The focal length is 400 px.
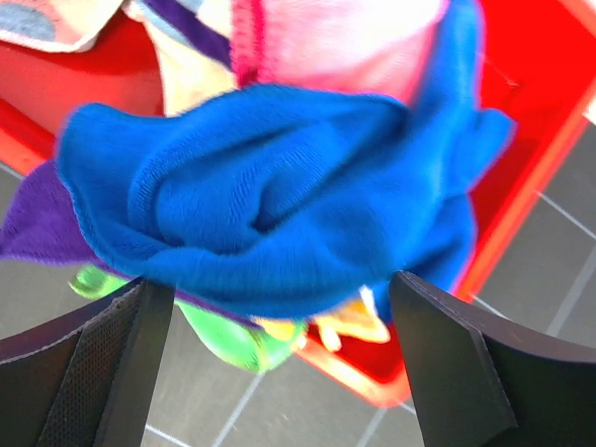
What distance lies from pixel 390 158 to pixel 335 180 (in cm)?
2.6

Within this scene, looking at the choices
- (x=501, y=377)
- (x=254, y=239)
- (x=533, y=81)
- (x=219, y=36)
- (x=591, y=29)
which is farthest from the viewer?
(x=533, y=81)

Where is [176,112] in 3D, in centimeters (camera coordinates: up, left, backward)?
(7.5, 8.3, -26.9)

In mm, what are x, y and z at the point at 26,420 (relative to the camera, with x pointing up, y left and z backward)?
(-32, 45, -63)

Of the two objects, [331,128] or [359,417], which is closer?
[331,128]

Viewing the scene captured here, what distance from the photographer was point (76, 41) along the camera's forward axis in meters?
0.244

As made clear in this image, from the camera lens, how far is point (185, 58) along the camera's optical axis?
0.807ft

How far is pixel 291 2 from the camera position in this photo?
0.428ft

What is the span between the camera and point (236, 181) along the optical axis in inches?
5.64

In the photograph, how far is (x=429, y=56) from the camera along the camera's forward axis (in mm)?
185

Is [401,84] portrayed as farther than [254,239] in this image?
Yes

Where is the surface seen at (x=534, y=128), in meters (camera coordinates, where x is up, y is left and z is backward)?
(0.066, -0.165, -0.279)

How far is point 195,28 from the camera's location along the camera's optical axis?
8.42 inches

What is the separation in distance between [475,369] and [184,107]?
23.9 cm

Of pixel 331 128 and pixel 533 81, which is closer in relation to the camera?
pixel 331 128

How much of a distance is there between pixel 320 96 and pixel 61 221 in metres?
0.140

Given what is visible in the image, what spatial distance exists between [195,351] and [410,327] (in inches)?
8.27

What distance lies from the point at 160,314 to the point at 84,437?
0.052 metres

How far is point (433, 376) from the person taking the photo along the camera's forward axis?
10.7cm

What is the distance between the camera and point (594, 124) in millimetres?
359

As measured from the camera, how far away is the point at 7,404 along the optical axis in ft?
0.193

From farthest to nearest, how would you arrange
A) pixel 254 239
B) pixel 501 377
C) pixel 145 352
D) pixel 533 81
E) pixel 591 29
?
pixel 533 81 → pixel 591 29 → pixel 254 239 → pixel 145 352 → pixel 501 377
